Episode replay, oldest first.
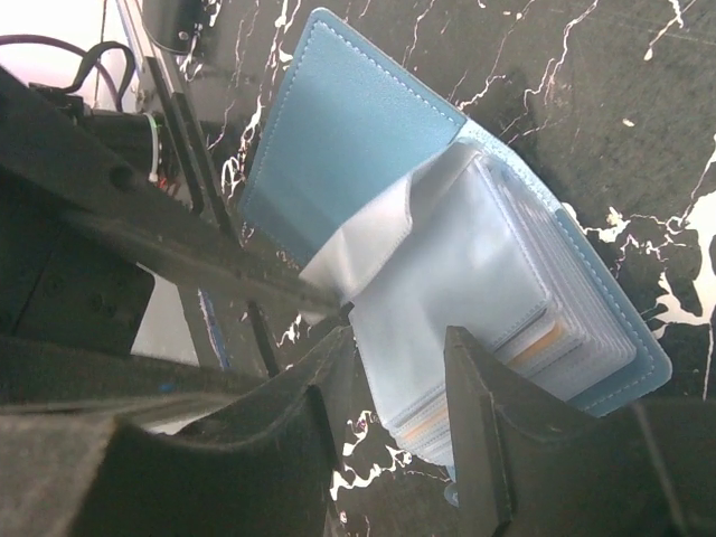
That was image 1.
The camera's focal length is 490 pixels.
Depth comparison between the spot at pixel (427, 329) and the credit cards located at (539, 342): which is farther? It's the spot at pixel (427, 329).
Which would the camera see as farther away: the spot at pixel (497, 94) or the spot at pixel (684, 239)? The more distant is the spot at pixel (497, 94).
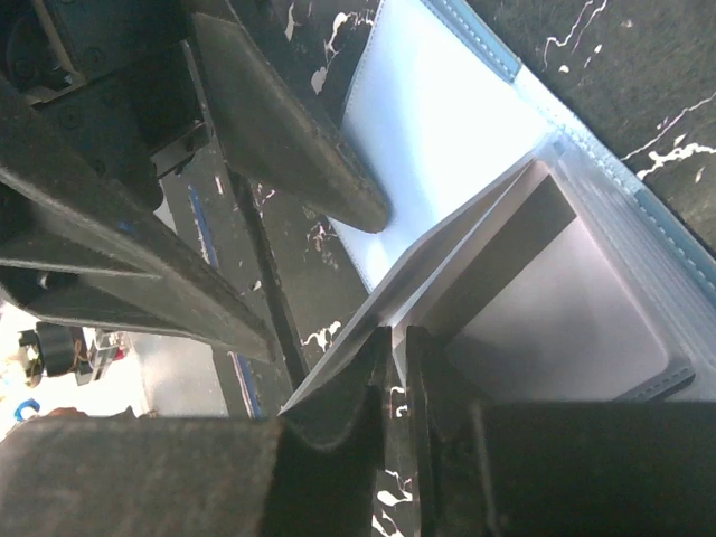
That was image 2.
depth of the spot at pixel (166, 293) It's roughly 13.2 centimeters from the lens.
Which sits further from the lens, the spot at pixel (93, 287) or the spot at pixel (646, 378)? The spot at pixel (93, 287) is the farther one.
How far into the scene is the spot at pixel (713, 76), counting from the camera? Maybe 8.9 centimeters.
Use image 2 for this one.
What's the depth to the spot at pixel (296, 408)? The camera is 8.5 centimeters from the spot at pixel (296, 408).
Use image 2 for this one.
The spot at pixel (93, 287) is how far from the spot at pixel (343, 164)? Best guess: 8.7 centimeters.
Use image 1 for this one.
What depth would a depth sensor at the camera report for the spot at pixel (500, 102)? I'd say 16.3 centimeters.
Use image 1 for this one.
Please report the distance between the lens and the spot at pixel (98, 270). 15.6 centimeters.
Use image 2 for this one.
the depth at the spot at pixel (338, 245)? Roughly 21.3 centimeters.
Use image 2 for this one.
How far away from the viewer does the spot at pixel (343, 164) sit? The depth is 16.8 centimeters.
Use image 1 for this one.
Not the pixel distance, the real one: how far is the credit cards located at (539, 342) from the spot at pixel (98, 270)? About 13.3 centimeters apart.
